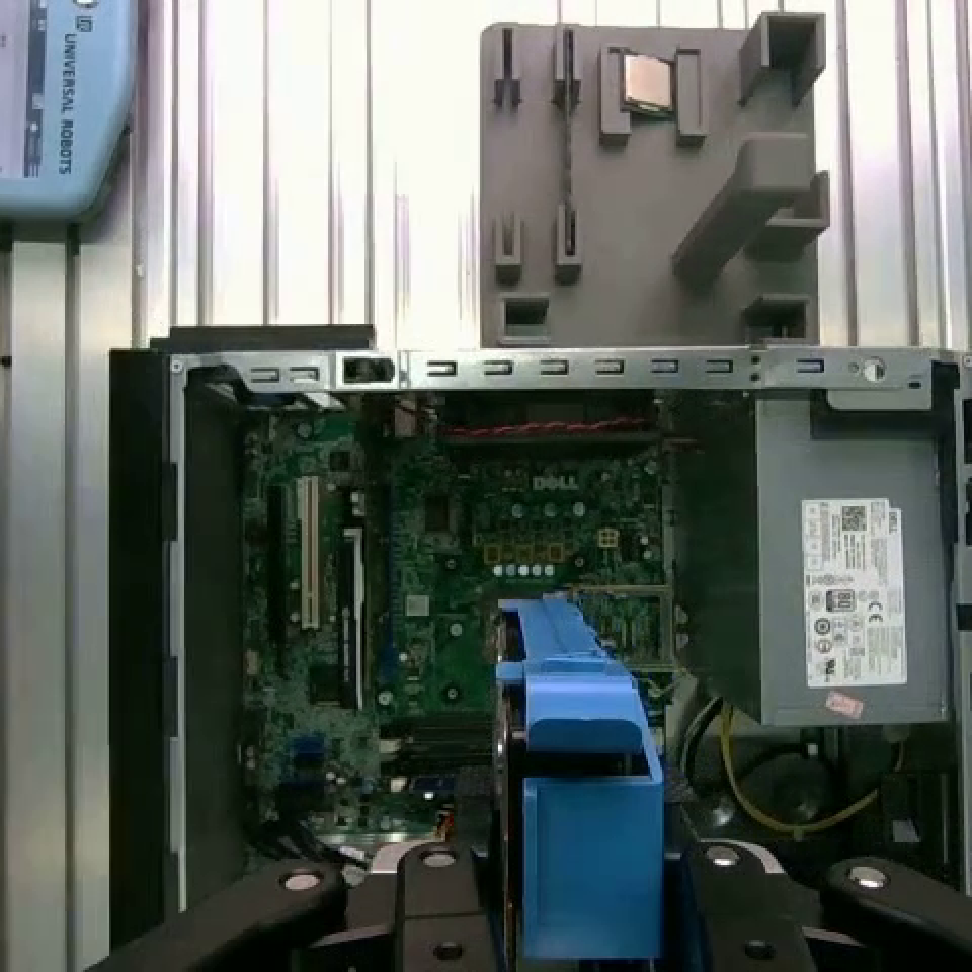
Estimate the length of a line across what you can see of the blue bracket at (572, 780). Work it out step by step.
Actual size ≈ 2.2 cm
Opposite edges: (522, 785), (661, 773)
Size in the image = √((661 - 522)² + (785 - 773)²) = 140 px
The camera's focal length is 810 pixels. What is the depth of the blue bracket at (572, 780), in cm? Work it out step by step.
Distance from the camera = focal length · actual size / size in the image = 810 · 2.2 / 140 = 12.7 cm
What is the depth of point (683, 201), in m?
0.492
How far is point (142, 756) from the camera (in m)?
0.306
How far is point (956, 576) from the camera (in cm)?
32.7
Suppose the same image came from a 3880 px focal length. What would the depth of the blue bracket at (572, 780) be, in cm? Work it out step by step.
Distance from the camera = focal length · actual size / size in the image = 3880 · 2.2 / 140 = 61.0 cm
